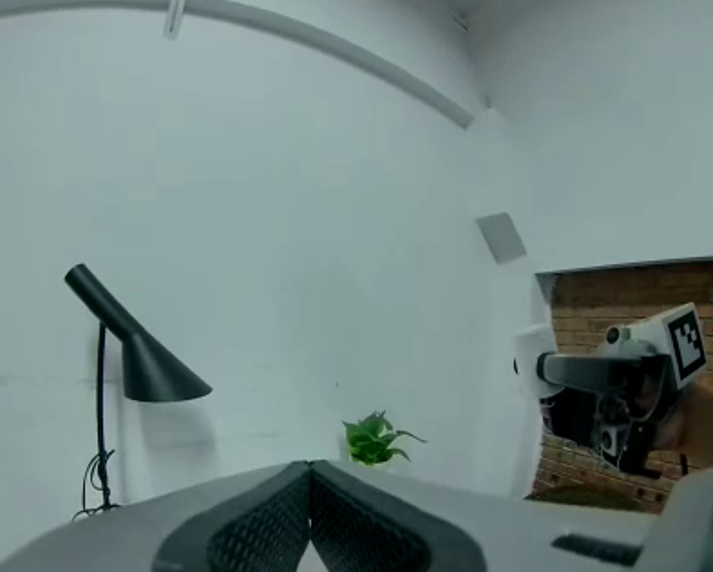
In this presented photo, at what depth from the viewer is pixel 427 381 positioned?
2.967 feet

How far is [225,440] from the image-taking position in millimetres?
517

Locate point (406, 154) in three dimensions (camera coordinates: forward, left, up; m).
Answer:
(0.982, -0.188, 0.476)

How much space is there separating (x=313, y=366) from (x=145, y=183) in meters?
0.60

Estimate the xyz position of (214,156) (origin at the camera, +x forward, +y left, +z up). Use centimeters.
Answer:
(59.4, 33.2, 33.0)

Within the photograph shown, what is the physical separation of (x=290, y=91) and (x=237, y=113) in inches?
7.78

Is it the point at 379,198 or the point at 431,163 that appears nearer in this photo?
the point at 379,198

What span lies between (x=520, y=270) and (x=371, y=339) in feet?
2.65

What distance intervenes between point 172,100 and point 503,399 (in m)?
1.58

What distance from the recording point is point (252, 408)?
567mm

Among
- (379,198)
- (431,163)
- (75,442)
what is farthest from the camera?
(431,163)

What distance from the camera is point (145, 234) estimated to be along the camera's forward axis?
48.5 cm

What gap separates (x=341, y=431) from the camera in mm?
692

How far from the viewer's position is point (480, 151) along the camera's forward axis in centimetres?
127.2

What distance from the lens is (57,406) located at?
1.044 feet

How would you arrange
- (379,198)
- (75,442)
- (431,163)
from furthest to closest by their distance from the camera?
(431,163) > (379,198) > (75,442)

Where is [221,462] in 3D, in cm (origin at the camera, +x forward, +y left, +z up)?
(50.1, 30.4, -41.0)

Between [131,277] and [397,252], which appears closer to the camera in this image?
[131,277]

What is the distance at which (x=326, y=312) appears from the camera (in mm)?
713

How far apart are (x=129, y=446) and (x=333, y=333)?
1.865 feet

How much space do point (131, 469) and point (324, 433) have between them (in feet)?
1.61

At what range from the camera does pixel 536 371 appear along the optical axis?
216mm
